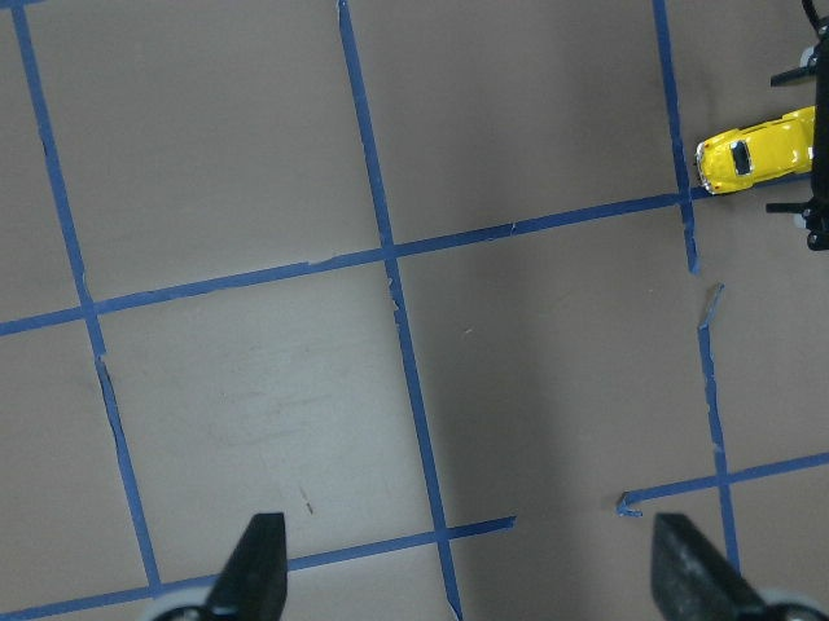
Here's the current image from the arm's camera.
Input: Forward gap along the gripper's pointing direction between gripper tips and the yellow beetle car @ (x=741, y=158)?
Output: 31.0 centimetres
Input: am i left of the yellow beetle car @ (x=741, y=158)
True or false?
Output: true
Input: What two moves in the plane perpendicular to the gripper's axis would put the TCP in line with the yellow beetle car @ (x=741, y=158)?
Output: right 22.8 centimetres, up 14.0 centimetres
